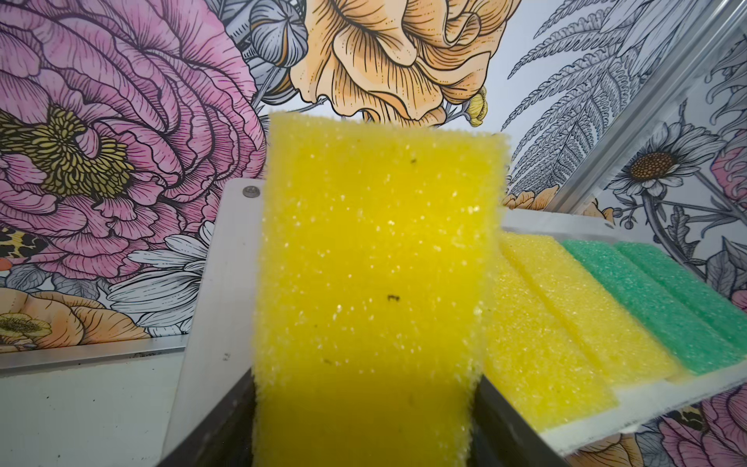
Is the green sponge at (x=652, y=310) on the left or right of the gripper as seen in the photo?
Easy: right.
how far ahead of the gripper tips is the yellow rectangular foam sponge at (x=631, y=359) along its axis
I'd say 4.9 cm.
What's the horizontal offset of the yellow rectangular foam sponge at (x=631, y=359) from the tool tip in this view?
Maybe 16.7 cm to the right.
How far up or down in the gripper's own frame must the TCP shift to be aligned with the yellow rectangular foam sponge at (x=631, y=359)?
Move 5.6 cm down.
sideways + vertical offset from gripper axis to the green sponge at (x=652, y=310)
Move the gripper 23.3 cm to the right and 6.5 cm down.
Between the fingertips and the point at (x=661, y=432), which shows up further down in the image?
The point at (x=661, y=432) is further down in the image.
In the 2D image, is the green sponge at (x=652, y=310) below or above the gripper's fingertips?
The green sponge at (x=652, y=310) appears above the gripper's fingertips in the 2D image.
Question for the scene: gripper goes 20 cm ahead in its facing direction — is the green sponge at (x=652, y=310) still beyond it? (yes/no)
no
